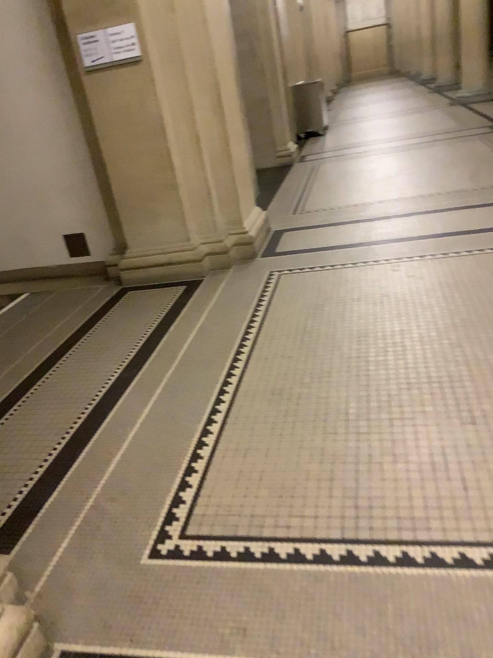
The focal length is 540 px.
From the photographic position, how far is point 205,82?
406 cm

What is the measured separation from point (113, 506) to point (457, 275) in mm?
2537

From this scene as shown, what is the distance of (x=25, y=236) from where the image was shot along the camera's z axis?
4867mm

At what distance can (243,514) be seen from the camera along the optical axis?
1.89 meters

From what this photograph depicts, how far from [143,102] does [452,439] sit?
3.12 meters

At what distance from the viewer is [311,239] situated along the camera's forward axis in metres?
4.62

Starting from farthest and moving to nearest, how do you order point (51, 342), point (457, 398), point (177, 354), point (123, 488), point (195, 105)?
point (195, 105)
point (51, 342)
point (177, 354)
point (457, 398)
point (123, 488)

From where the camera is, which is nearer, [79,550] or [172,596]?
[172,596]

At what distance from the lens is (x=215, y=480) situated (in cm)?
207

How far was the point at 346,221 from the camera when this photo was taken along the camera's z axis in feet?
16.0

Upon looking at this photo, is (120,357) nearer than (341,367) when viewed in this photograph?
No

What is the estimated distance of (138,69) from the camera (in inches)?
150

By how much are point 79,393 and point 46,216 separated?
95.5 inches

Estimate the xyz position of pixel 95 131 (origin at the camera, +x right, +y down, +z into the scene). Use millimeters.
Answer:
(-1147, -1454, 4145)

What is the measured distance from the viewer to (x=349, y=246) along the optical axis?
4.32 m

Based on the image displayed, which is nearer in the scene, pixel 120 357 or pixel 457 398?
pixel 457 398

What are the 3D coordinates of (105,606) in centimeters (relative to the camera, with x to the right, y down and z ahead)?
(-42, 85, 163)

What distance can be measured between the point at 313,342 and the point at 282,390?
1.60 ft

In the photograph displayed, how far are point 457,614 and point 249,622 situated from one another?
555mm

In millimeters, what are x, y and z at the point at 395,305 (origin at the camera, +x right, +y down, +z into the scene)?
(883, -94, 3193)

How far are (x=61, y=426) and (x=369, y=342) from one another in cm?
160

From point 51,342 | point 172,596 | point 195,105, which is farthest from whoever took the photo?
point 195,105

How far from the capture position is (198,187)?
4301 millimetres
